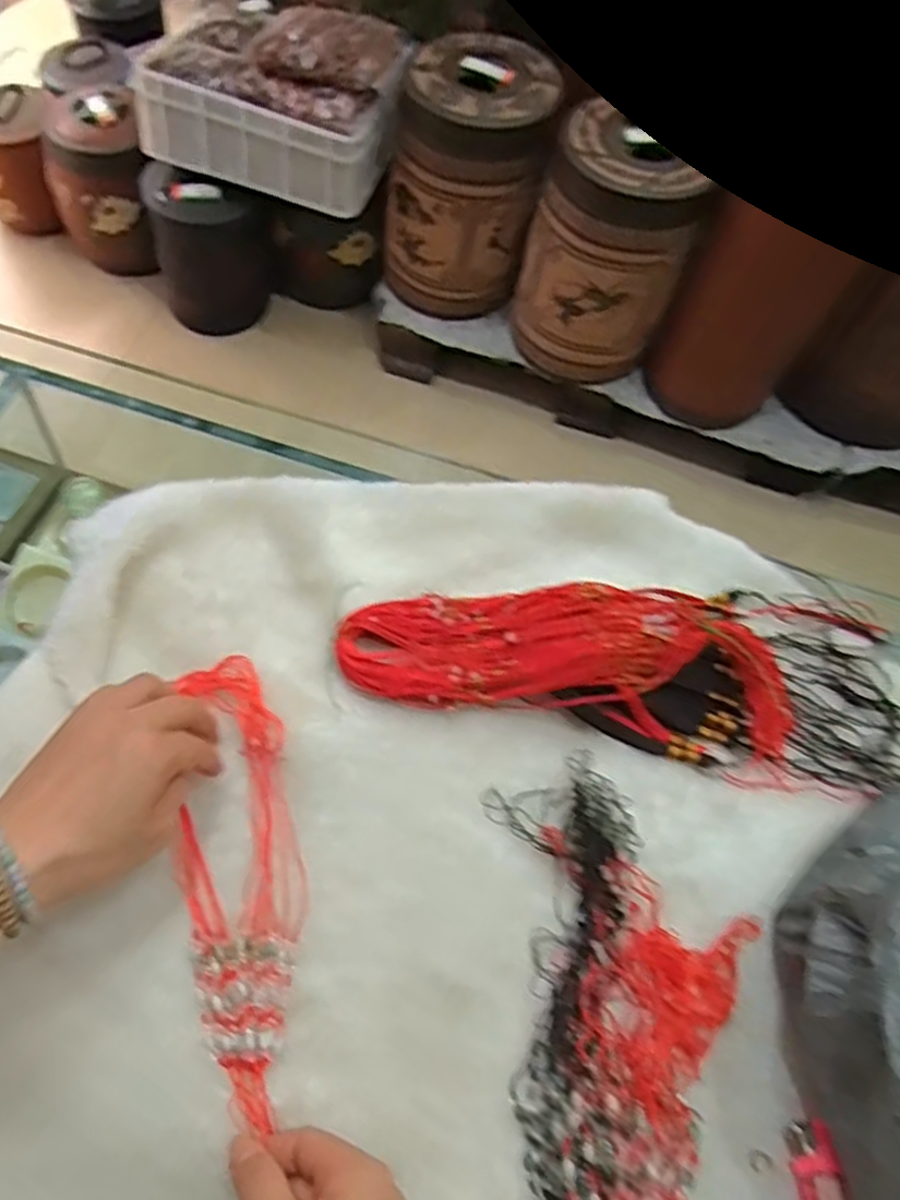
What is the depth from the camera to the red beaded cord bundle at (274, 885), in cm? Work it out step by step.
Edge pixels: (198, 670), (265, 1139)
Real span parallel to the image plane: about 26.9 cm
Span in the image = sqrt((265 - 198)^2 + (1139 - 670)^2) = 474 px
Focal length: about 780 px
Depth = focal length * real span / span in the image = 780 * 26.9 / 474 = 44.3 cm
